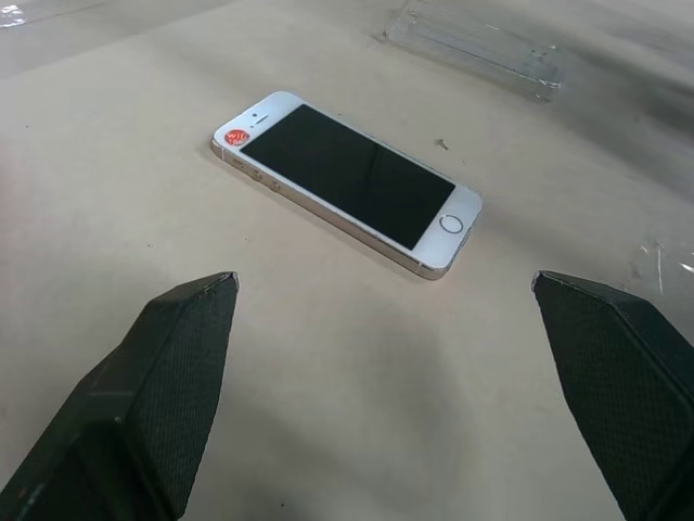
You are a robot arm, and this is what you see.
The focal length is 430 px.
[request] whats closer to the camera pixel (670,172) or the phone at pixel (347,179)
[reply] Looks like the phone at pixel (347,179).
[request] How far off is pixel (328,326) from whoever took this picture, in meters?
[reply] About 0.144 m from the camera.
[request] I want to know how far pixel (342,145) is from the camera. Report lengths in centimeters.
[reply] 19.9 cm.
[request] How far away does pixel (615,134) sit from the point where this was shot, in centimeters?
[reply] About 26.3 cm from the camera.
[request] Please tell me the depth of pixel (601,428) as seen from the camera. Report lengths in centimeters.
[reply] 7.4 cm.
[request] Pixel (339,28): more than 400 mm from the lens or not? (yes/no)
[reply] no
